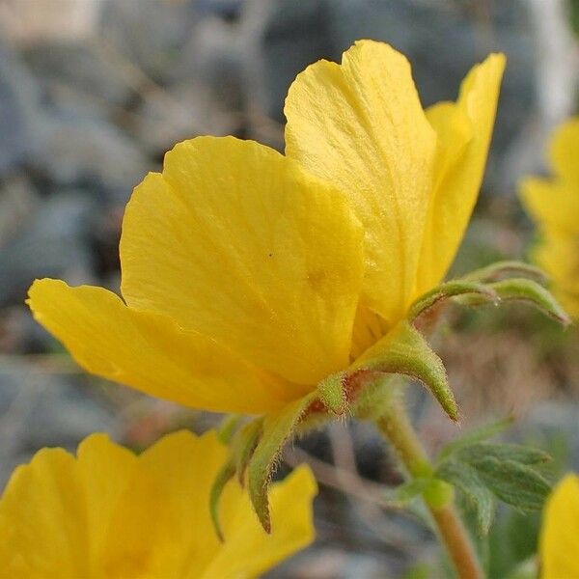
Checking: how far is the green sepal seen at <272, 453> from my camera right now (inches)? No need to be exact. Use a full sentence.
From the lens, the green sepal seen at <272, 453> is about 3 inches away.

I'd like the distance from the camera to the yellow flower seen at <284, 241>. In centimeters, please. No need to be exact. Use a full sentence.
From the viewpoint of this photo, the yellow flower seen at <284, 241> is 7 centimeters away.

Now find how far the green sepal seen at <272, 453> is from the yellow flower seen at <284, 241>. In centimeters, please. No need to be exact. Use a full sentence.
The real-world distance between the yellow flower seen at <284, 241> and the green sepal seen at <272, 453> is approximately 1 centimeter.

